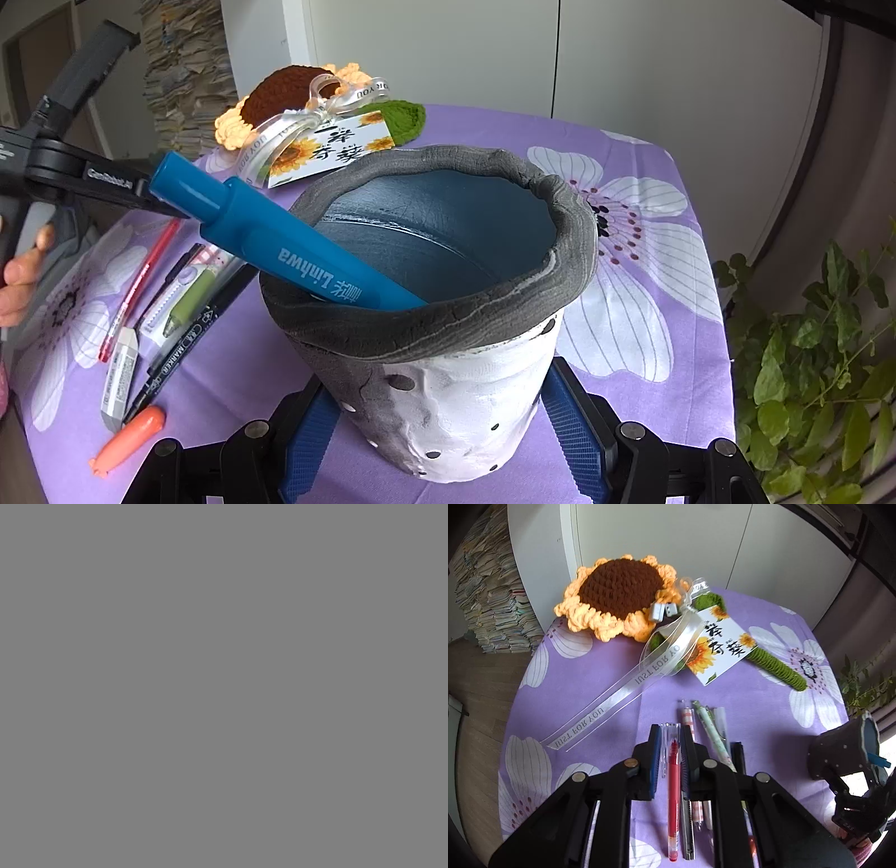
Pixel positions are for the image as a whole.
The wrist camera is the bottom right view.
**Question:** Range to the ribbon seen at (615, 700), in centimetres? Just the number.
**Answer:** 18.3

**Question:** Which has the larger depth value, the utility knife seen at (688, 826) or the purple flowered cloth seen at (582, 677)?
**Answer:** purple flowered cloth

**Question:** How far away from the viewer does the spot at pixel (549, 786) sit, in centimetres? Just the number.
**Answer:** 12.3

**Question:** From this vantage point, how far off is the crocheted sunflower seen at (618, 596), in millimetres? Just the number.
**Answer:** 191

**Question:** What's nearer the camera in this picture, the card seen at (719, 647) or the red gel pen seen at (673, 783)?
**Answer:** red gel pen

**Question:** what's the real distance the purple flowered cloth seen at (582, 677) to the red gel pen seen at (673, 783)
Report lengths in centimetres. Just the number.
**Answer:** 16.2

